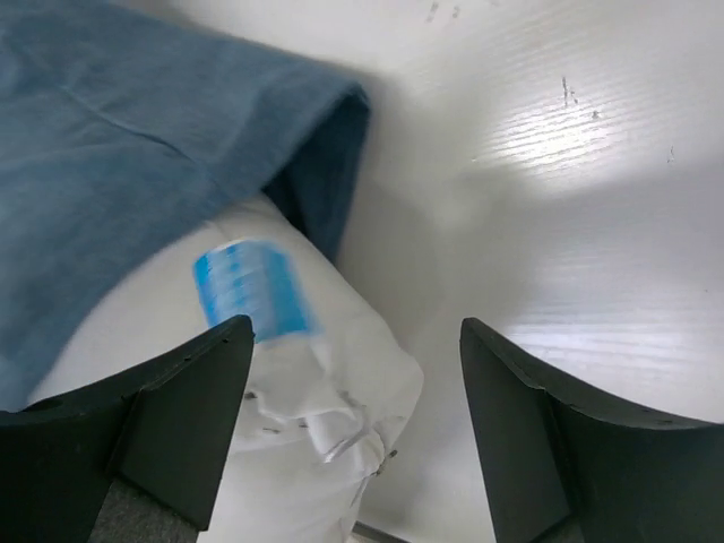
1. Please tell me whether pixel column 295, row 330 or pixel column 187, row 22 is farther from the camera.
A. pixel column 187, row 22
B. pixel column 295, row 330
A.
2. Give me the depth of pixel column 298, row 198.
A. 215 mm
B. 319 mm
B.
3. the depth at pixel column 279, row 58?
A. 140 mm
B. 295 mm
B.
